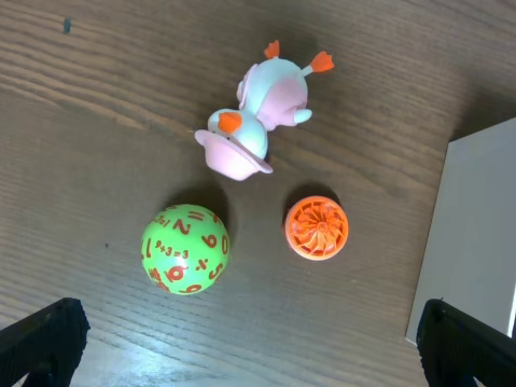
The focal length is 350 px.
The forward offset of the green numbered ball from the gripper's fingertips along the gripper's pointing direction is 0.121 m.
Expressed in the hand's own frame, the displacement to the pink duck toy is 0.021 m right, 0.028 m up and 0.205 m forward.
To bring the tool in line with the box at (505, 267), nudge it right.
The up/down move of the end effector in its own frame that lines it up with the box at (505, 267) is 0.066 m down.
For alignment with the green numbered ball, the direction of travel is left.
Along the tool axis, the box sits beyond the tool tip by 0.106 m.
